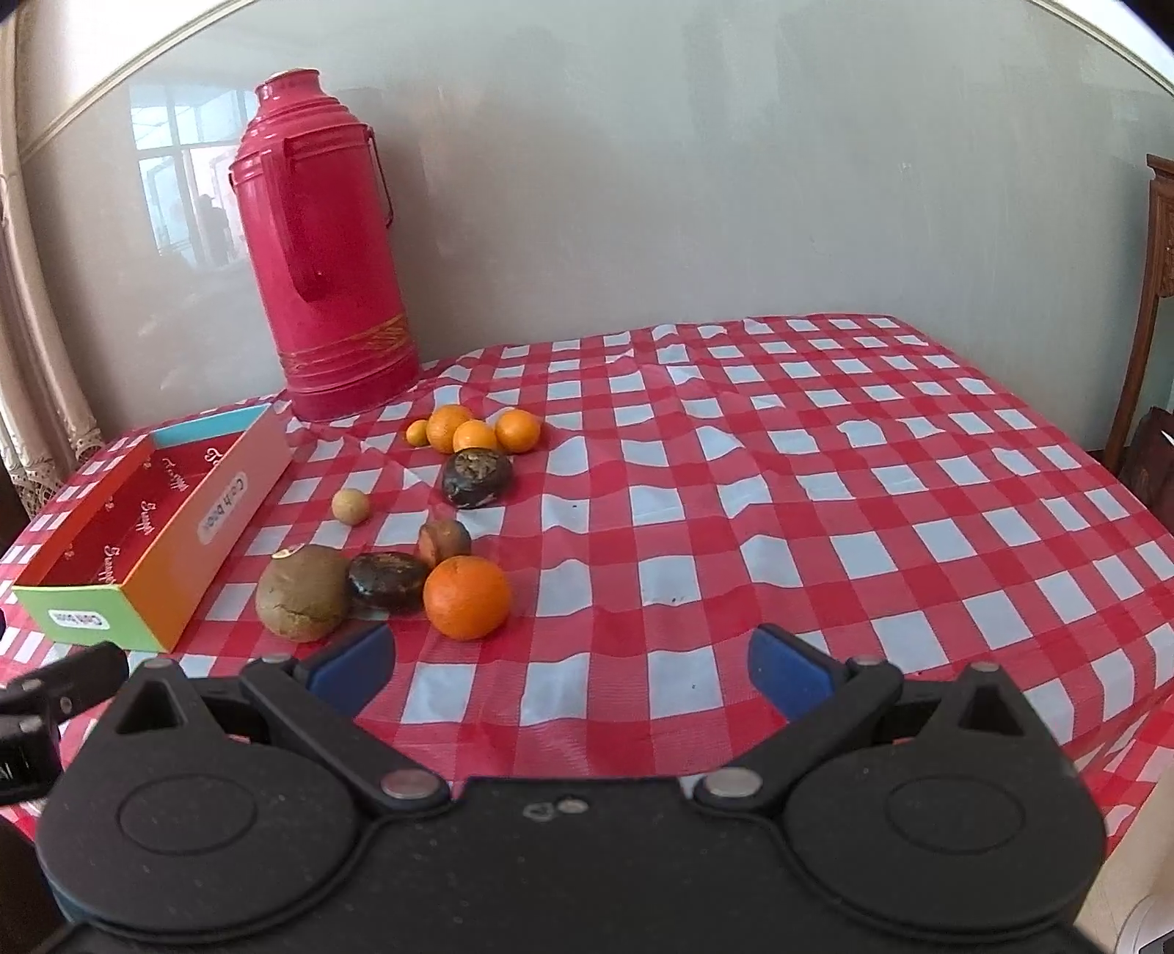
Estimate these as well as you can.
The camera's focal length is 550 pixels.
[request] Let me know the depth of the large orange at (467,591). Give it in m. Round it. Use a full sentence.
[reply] The large orange at (467,591) appears at a camera distance of 0.24 meters.
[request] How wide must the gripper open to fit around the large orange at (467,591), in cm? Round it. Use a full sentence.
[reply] A grasp on the large orange at (467,591) requires a jaw opening of about 4 centimeters.
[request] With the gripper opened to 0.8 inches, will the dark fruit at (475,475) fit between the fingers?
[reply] no
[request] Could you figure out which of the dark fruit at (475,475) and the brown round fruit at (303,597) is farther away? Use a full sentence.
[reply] Of the dark fruit at (475,475) and the brown round fruit at (303,597), the camera is farther from the dark fruit.
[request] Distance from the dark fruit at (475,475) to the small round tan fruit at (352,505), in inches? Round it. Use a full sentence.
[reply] As the crow flies, the small round tan fruit at (352,505) to the dark fruit at (475,475) is 3 inches.
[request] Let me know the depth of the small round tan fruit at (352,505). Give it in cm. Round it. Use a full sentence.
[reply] The estimated depth of the small round tan fruit at (352,505) from the camera is 34 centimeters.
